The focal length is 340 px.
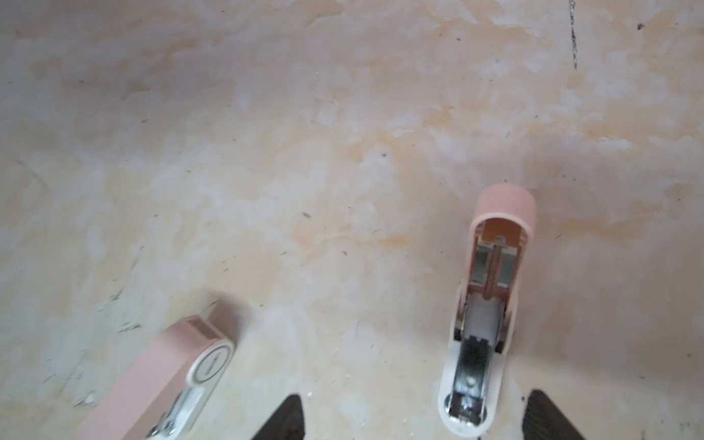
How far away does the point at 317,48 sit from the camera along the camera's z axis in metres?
0.239

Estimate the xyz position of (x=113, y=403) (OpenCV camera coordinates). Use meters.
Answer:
(-0.108, 0.080, 0.182)

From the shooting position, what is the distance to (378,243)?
195mm

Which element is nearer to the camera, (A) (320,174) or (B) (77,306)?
(A) (320,174)

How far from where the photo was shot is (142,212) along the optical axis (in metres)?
0.260

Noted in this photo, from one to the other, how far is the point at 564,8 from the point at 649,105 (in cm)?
7.3

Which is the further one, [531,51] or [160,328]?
[160,328]

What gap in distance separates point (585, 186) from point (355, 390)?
0.156 m

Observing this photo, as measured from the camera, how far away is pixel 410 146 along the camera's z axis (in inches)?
7.87

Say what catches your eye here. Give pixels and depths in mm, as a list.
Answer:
- open stapler (490, 314): 146 mm

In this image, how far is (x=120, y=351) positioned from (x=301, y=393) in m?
0.125

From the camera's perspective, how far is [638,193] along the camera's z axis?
0.150m

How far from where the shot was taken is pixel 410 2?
0.221 metres

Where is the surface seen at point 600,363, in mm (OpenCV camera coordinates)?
(117, 63, 143)

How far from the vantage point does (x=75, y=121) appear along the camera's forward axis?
30.3 cm

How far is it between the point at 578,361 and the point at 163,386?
199mm

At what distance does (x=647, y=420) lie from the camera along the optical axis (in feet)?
0.433

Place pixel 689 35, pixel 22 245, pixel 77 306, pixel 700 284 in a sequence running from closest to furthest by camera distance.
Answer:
1. pixel 700 284
2. pixel 689 35
3. pixel 77 306
4. pixel 22 245
